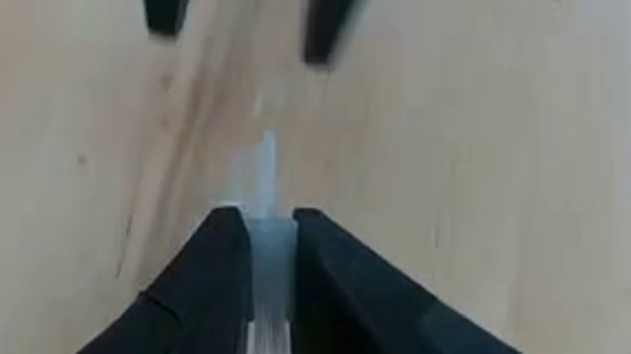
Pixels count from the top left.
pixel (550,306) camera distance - 26cm
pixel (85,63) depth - 25cm
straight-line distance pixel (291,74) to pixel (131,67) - 6cm
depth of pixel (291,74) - 26cm
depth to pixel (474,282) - 26cm
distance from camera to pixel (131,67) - 25cm
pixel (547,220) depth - 27cm
